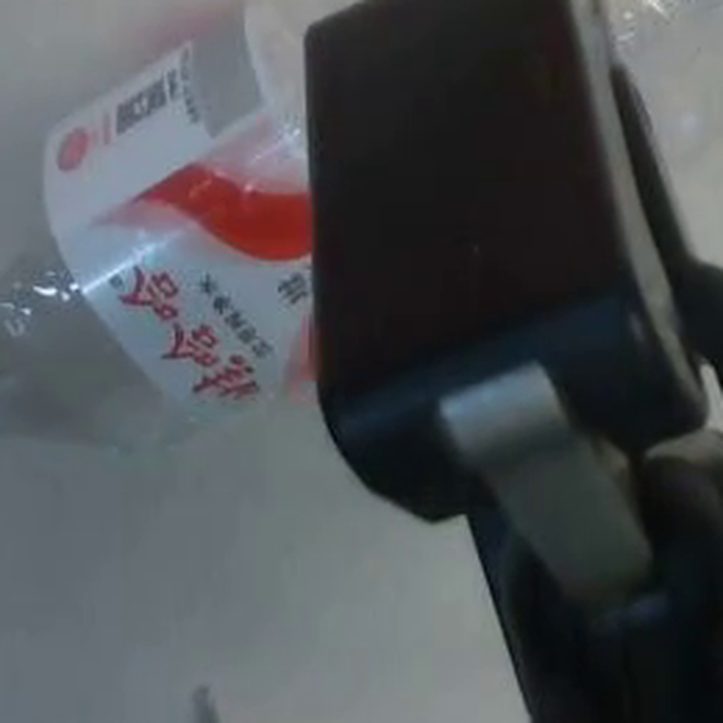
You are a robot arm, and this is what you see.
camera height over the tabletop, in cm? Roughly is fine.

It's 33cm up.

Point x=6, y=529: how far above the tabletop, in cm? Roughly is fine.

It's 0cm up.

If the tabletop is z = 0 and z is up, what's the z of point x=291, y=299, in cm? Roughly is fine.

It's 6cm up.

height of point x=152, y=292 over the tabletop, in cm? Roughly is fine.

Its height is 6cm.

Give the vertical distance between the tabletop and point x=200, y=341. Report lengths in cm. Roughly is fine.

It's 6cm up.

